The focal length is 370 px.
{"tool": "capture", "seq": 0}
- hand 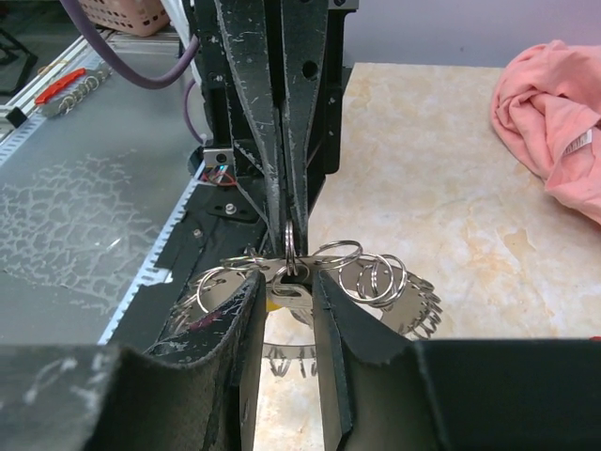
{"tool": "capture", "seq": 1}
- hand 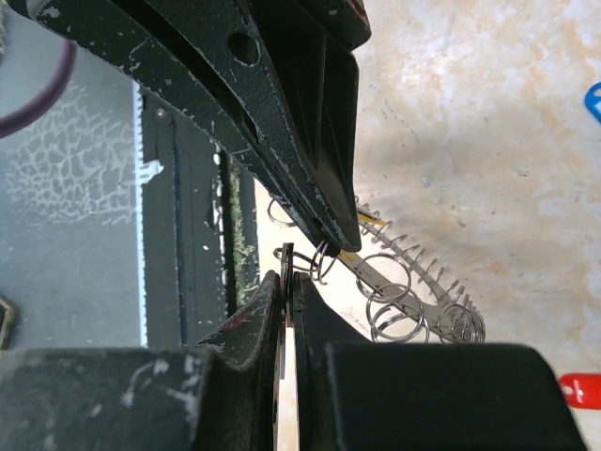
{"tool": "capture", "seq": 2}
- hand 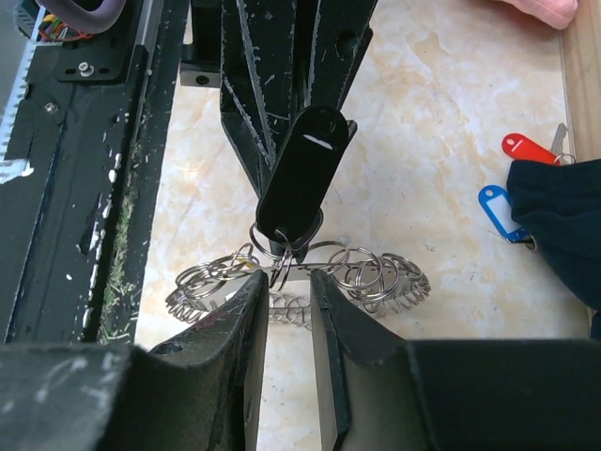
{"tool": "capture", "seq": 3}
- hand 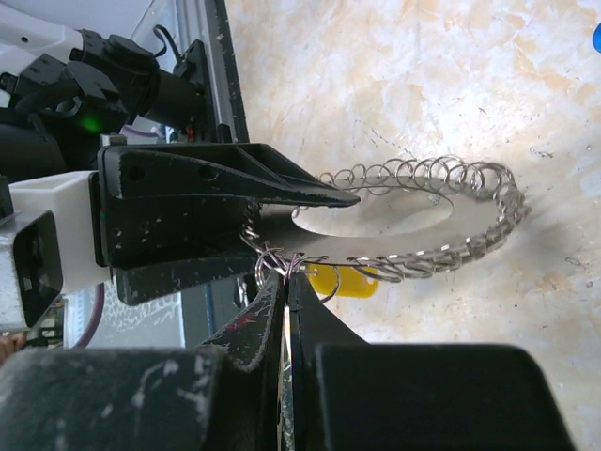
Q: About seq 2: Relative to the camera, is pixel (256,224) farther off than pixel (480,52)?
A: no
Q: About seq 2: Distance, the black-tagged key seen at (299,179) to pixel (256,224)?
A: 2.3 cm
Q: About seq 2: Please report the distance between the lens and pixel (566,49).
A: 31.9 cm
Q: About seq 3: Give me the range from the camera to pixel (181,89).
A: 44.0 cm
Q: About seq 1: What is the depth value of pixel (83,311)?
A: 47.8 cm
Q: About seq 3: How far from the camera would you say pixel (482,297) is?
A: 21.7 cm
